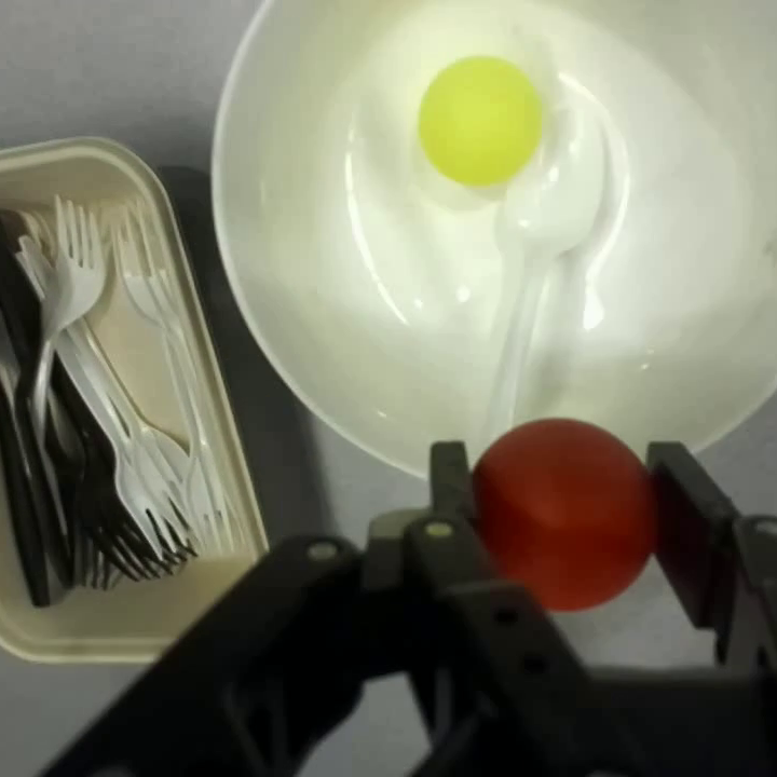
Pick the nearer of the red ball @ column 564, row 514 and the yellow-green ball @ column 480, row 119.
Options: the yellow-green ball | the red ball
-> the red ball
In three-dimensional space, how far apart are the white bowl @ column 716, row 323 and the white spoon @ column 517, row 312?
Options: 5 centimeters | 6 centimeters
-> 6 centimeters
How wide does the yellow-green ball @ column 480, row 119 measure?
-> 4 centimeters.
